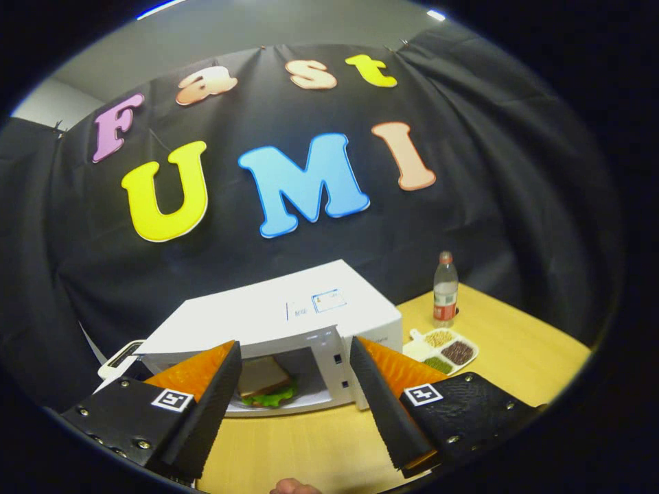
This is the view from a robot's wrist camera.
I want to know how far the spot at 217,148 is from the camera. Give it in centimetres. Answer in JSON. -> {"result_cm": 52.1}
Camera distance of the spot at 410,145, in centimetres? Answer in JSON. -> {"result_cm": 67.5}
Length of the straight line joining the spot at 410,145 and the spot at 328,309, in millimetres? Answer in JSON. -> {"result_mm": 703}
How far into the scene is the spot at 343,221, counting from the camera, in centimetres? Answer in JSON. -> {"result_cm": 63.9}
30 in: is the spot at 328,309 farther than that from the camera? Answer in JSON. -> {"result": false}
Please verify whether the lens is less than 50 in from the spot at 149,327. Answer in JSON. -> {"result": true}
